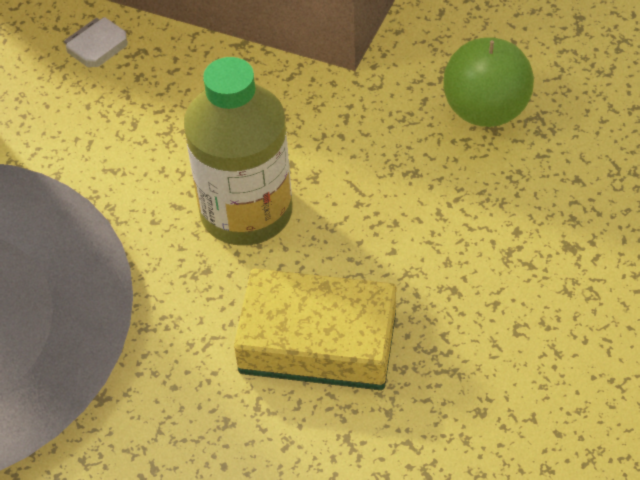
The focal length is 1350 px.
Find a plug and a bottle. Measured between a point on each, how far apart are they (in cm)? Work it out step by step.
Plug: pixel (96, 42), depth: about 98.8 cm
Bottle: pixel (239, 155), depth: about 81.4 cm
Offset in the image plane: about 14.8 cm
Depth offset = 98.8 - 81.4 = 17.4 cm
Total distance = sqrt(offset in the image plane^2 + depth offset^2) = sqrt(14.8^2 + 17.4^2) = 22.8 cm
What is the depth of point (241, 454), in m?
0.794
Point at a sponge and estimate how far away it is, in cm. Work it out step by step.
Location: (316, 329)
Opposite edges: (240, 319), (392, 337)
Apparent span = sqrt((392 - 240)^2 + (337 - 319)^2) = 153 px
Real span: about 9.2 cm
Depth = focal length * real span / apparent span = 1350 * 9.2 / 153 = 81.2 cm
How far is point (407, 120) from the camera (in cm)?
94.5
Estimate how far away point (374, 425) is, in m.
0.802
